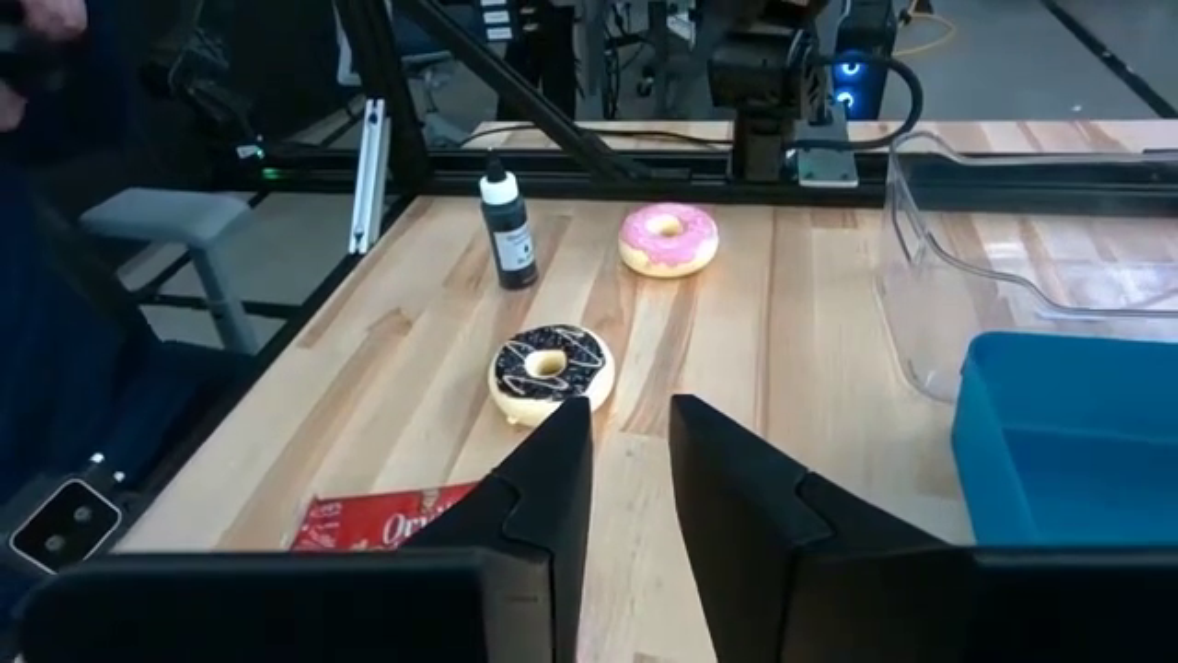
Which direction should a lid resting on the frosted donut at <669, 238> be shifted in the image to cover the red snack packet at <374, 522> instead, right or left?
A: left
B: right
A
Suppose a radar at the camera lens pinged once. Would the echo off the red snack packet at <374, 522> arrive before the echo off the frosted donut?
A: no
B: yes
B
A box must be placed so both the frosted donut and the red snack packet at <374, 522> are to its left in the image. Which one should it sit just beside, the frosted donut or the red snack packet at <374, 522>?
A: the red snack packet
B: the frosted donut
B
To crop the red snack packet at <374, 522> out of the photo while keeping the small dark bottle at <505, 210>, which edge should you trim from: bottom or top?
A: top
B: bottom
B
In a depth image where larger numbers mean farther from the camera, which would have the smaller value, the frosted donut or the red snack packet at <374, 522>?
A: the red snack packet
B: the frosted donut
A
